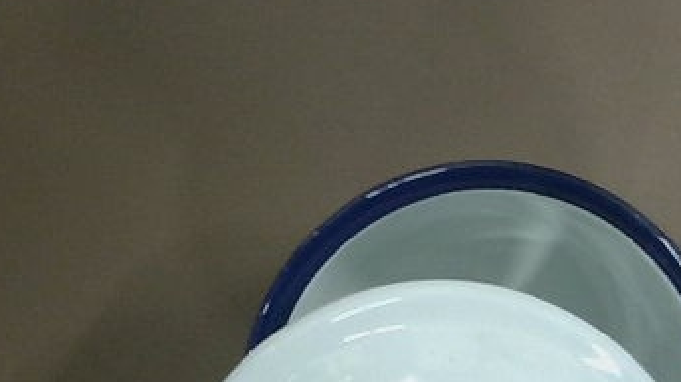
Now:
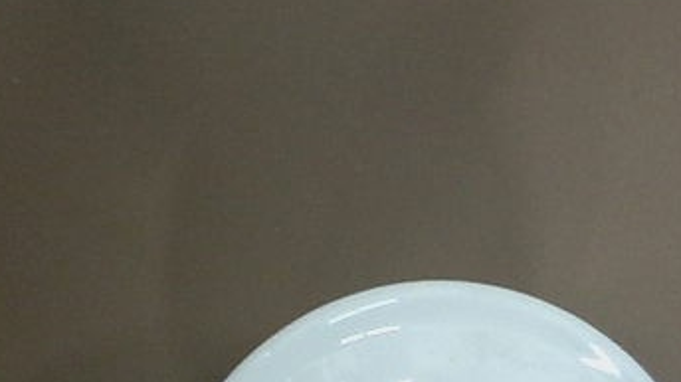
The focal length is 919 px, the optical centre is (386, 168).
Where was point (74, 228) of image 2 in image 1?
[148, 120]
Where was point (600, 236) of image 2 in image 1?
[653, 144]
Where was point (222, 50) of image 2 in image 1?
out of view
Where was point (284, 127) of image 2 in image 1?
[351, 30]
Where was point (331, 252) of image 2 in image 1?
[393, 151]
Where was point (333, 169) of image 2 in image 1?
[397, 71]
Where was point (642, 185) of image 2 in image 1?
out of view
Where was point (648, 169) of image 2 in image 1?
out of view
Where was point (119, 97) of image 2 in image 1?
out of view
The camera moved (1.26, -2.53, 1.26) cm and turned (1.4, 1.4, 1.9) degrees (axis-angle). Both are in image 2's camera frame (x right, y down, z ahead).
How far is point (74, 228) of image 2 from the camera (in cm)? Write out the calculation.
Same point in image 1: (148, 120)
Lens distortion: small
Corrected for the turn = (148, 120) rotated by (-1.4, -1.4, -1.9) degrees = (123, 151)
Disparity in y = 151 - 228 = -77 px
Pixels from centre = 151 - 168 = -17 px
Depth = (focal length * move down - pixels from centre * move ahead) / disparity = (919 * (-2.53) - (-17) * 1.26) / (-77) = (-2325.07 - (-21.42)) / (-77) = -2303.65 / (-77) = 29.9 cm
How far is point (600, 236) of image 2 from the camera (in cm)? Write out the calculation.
Same point in image 1: (653, 144)
Lens distortion: small
Corrected for the turn = (653, 144) rotated by (-1.4, -1.4, -1.9) degrees = (628, 158)
Disparity in y = 158 - 236 = -78 px
Pixels from centre = 158 - 168 = -10 px
Depth = (focal length * move down - pixels from centre * move ahead) / disparity = (919 * (-2.53) - (-10) * 1.26) / (-78) = (-2325.07 - (-12.6)) / (-78) = -2312.47 / (-78) = 29.6 cm
